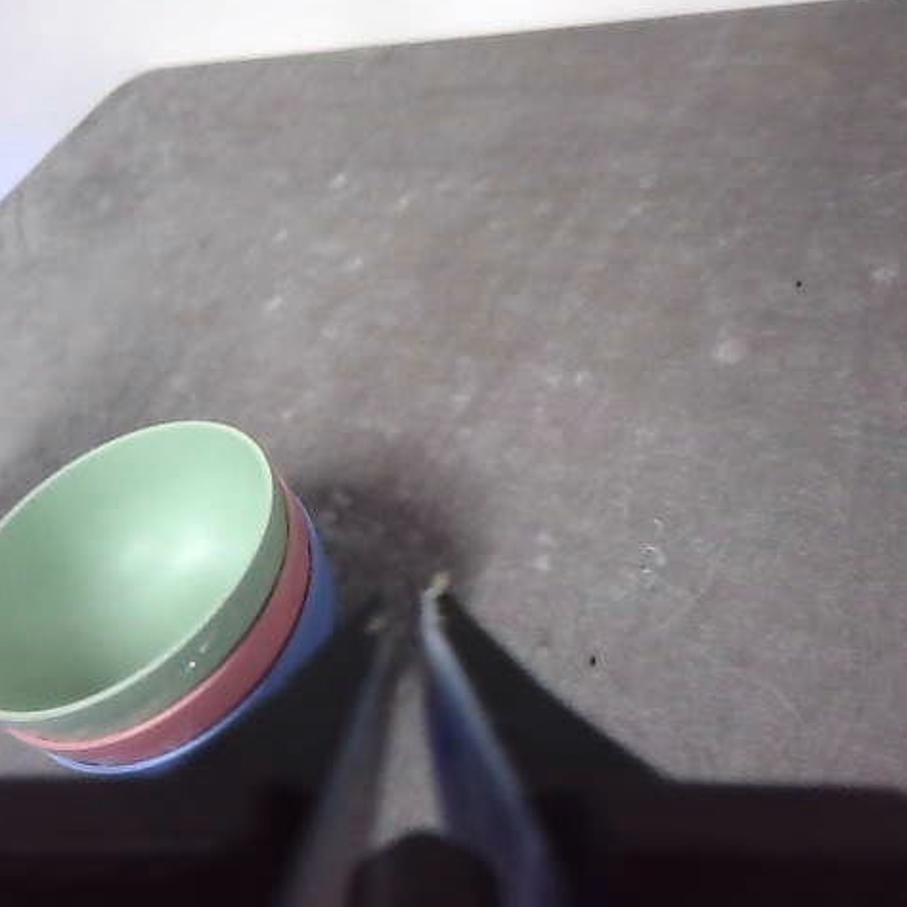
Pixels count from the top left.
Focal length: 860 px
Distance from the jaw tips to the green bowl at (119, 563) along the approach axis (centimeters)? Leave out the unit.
26.7
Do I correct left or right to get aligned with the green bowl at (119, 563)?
left
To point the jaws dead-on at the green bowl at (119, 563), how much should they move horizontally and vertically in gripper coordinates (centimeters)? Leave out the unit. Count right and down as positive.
[-14.4, 14.0]
